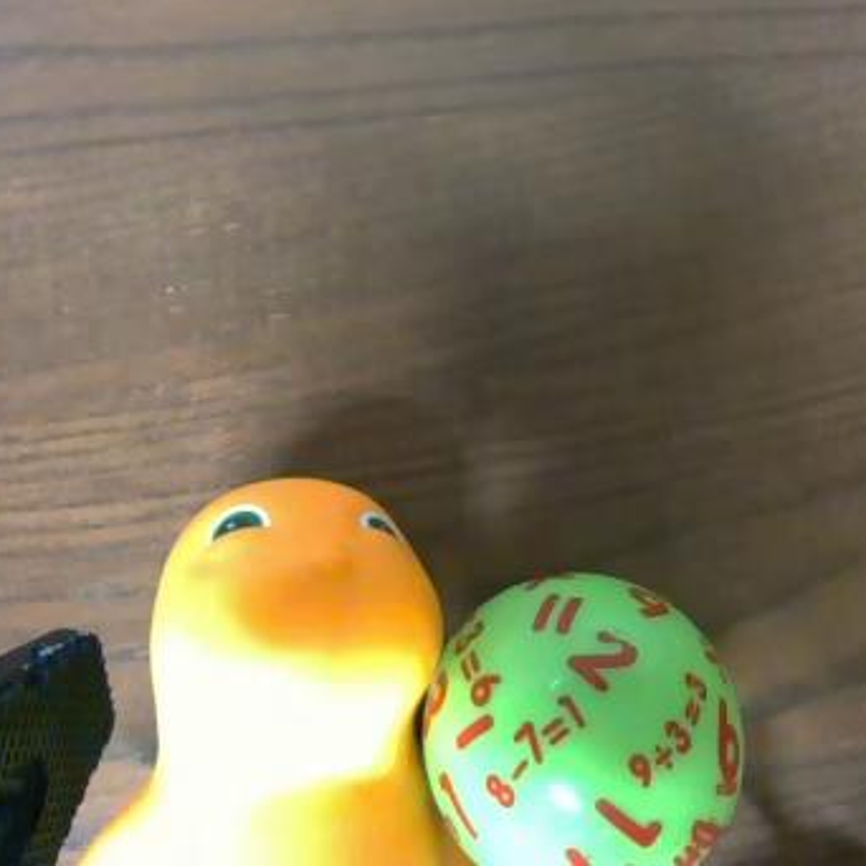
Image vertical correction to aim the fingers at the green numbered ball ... down
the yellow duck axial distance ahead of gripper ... 5.1 centimetres
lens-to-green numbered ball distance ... 14.5 centimetres
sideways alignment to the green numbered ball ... 1.7 centimetres right
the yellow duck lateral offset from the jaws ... 3.5 centimetres left
